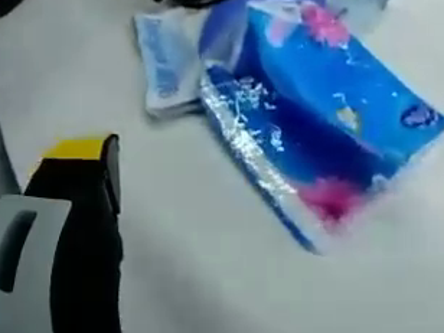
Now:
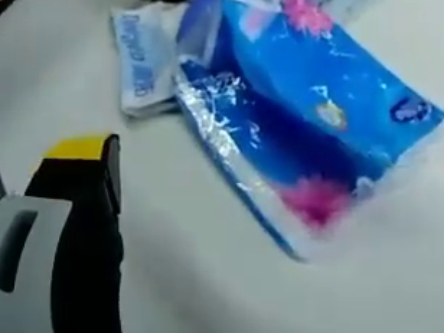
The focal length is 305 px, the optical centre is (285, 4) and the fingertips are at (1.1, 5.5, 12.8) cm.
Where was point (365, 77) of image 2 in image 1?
[379, 86]
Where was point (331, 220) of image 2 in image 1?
[345, 216]
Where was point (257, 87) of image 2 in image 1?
[282, 92]
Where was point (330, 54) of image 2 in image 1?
[347, 63]
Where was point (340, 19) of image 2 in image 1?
[356, 31]
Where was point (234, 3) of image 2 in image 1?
[259, 13]
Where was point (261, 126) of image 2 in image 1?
[283, 128]
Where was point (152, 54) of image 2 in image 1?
[173, 56]
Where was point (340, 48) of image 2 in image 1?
[356, 58]
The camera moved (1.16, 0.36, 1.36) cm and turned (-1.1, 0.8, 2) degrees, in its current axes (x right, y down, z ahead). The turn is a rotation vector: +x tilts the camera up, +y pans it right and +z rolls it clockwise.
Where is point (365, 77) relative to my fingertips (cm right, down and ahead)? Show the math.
Match in image 1: (379, 86)
Lens distortion: too large to triangulate
Depth by eye ≈ 16.3 cm
Right of the camera ≈ 4.4 cm
Down from the camera ≈ 4.0 cm
From the fingertips = (right, down, depth) − fingertips = (4.4, 4.0, 16.3) − (1.1, 5.5, 12.8) = (3.3, -1.5, 3.5) cm
Would the fingertips close on that exact spot? no
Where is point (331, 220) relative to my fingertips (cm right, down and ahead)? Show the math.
Match in image 1: (345, 216)
Lens distortion: too large to triangulate
Depth by eye ≈ 11.7 cm
Right of the camera ≈ 2.1 cm
Down from the camera ≈ 10.2 cm
From the fingertips = (right, down, depth) − fingertips = (2.1, 10.2, 11.7) − (1.1, 5.5, 12.8) = (1.0, 4.7, -1.1) cm
Would the fingertips close on that exact spot? no
